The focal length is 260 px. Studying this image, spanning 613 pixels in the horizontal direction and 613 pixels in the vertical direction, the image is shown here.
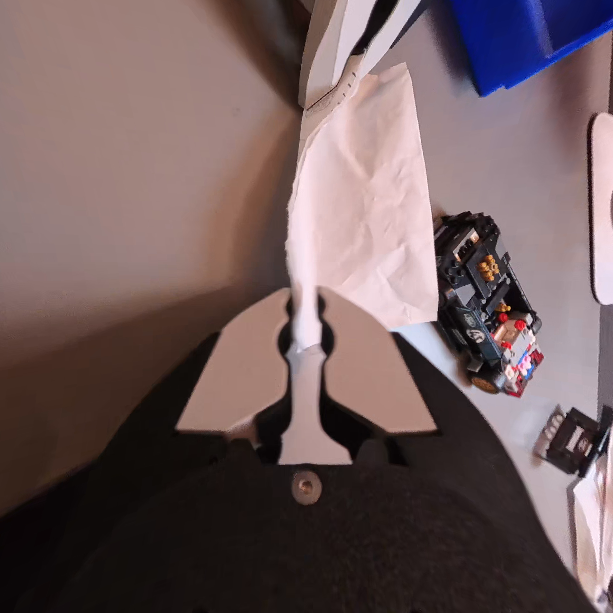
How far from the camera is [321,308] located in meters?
0.114

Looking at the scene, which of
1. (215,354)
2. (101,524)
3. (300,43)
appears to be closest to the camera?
(101,524)

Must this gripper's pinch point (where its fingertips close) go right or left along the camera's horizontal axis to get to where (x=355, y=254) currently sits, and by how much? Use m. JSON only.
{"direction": "right", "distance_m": 0.032}

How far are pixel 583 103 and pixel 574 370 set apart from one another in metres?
0.305

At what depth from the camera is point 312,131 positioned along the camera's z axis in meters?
0.149

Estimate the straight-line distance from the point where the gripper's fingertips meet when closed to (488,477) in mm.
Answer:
107

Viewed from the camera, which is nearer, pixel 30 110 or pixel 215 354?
pixel 215 354

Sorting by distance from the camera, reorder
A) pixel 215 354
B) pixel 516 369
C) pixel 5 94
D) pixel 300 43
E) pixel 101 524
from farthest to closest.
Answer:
pixel 516 369 → pixel 300 43 → pixel 5 94 → pixel 215 354 → pixel 101 524

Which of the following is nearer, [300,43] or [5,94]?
[5,94]

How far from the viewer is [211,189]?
140 millimetres

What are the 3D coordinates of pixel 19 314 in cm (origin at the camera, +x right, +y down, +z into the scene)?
(-12.2, 0.3, 11.0)

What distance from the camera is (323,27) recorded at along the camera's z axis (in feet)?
0.395

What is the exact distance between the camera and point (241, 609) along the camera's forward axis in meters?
0.037

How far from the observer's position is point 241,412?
0.067 m

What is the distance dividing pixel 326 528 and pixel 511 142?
0.336 meters

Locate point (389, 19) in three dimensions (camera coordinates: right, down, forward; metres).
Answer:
(0.042, -0.145, 0.130)

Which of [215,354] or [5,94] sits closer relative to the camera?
[215,354]

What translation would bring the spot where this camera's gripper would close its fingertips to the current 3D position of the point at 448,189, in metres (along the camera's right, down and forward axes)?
(0.116, -0.088, 0.067)

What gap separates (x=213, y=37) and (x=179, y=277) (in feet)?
0.429

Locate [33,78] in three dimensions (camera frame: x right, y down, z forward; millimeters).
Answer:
(-117, -98, 110)

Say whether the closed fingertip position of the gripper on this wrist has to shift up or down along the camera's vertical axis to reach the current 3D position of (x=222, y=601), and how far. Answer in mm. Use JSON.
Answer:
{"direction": "down", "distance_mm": 51}

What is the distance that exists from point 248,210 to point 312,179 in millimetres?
43

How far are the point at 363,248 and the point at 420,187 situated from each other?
0.190 ft

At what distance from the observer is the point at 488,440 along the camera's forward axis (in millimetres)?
61

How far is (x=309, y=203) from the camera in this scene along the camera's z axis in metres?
0.150

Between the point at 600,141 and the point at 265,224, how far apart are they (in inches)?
16.77

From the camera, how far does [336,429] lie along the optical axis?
73mm
